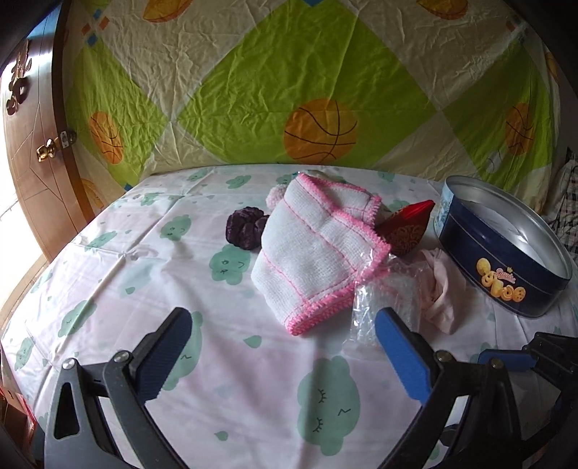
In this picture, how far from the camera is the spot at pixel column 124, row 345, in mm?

146 mm.

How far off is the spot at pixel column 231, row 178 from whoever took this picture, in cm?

43.1 cm.

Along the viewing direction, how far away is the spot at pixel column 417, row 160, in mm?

403 mm.

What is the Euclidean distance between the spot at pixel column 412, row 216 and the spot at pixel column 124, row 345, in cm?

30.0 cm.

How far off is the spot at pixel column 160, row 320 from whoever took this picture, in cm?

17.1 cm.

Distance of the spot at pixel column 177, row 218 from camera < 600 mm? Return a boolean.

True

